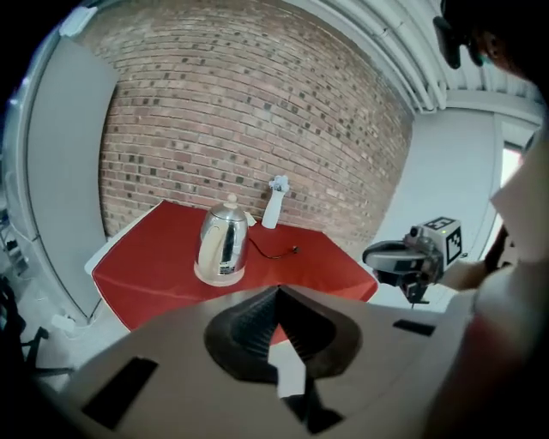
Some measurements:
Q: Calculate the distance from the surface at (367,187) to the surface at (190,163).
A: 144.4 centimetres.
Q: Does the camera see the surface at (367,187) from a shorter distance than the surface at (268,169)?
A: Nope.
Q: Looking at this photo, is the surface at (214,135) farther from the camera than the surface at (331,280)?
A: Yep.
Q: How far away does the surface at (193,206) sit from the point where this was shot?
A: 72.9 centimetres.
Q: The surface at (190,163) is how far from the camera?
A: 63.1 centimetres.
Q: how far apart the surface at (214,135) and the surface at (331,280)
A: 94.8 centimetres.
